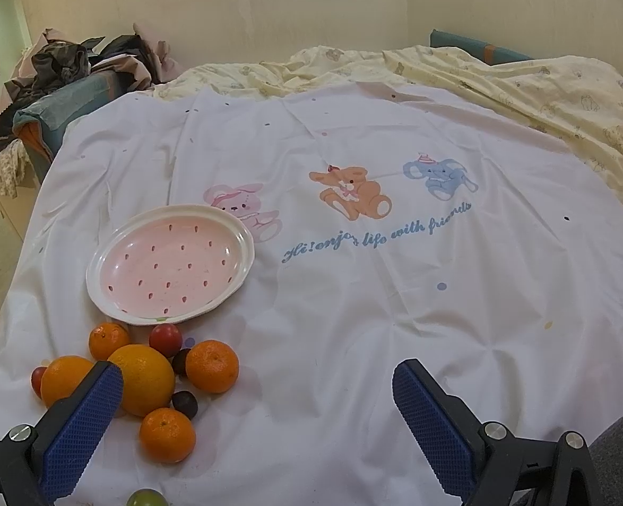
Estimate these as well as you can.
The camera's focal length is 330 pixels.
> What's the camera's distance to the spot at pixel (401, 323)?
The spot at pixel (401, 323) sits about 0.304 m away.
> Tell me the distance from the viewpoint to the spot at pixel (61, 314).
0.277 m.
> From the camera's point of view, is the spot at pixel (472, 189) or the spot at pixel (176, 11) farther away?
Looks like the spot at pixel (176, 11).
